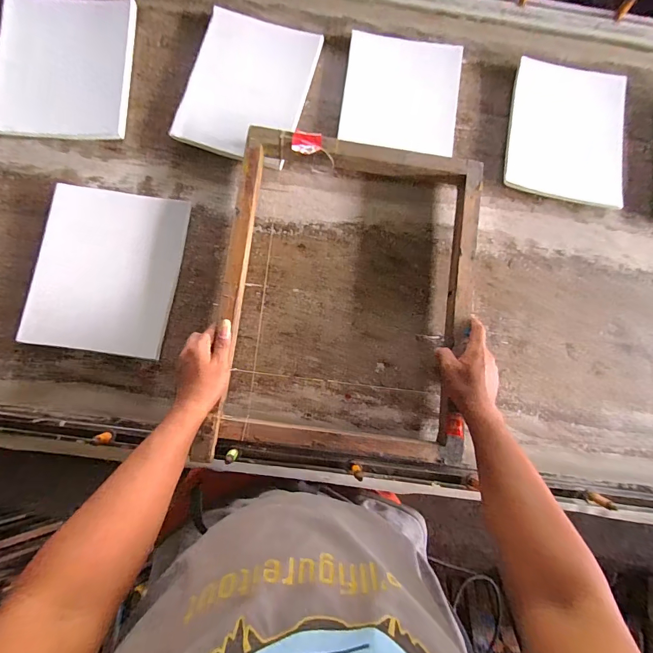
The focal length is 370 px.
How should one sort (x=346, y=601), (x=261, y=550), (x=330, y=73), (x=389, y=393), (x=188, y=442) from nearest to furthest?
(x=346, y=601), (x=261, y=550), (x=188, y=442), (x=389, y=393), (x=330, y=73)

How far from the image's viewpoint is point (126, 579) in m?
0.363

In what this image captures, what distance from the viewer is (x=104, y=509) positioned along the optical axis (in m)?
0.377

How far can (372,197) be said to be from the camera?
652 millimetres

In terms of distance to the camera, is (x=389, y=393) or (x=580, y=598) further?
(x=389, y=393)

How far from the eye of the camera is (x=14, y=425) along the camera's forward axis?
547 mm

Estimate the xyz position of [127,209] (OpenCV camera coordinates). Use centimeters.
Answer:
(-33.5, -19.6, 62.0)

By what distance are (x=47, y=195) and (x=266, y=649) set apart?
702mm

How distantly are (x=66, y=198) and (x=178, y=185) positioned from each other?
0.176 metres

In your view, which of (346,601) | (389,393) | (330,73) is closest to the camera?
(346,601)

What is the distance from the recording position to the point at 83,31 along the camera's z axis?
25.27 inches

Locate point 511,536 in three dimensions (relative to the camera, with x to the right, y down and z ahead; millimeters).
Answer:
(202, 230, 404)

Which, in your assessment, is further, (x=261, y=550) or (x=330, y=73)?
(x=330, y=73)

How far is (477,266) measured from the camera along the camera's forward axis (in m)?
0.656

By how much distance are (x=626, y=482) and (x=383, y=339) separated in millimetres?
460

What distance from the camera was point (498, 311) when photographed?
641 mm

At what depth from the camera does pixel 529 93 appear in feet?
2.190

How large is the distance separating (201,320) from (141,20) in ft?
1.825

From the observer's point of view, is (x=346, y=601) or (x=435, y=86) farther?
(x=435, y=86)

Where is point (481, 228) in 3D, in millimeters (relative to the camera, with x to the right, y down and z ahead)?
(280, -177, 664)

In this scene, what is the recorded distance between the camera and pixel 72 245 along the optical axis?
603 millimetres

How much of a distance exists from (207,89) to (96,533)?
2.234 ft

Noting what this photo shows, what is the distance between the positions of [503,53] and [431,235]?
398 millimetres
